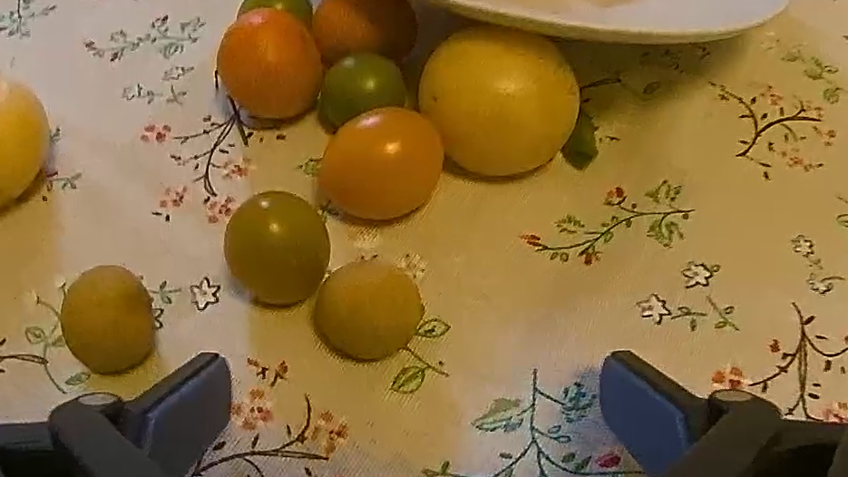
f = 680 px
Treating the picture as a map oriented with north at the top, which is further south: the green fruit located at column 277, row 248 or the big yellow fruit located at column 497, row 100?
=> the green fruit
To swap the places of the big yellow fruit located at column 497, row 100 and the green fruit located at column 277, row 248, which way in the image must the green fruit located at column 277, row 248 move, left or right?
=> right
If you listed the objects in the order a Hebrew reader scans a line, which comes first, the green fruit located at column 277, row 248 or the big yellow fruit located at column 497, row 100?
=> the big yellow fruit
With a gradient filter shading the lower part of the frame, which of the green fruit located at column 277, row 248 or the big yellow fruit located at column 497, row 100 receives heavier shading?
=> the green fruit
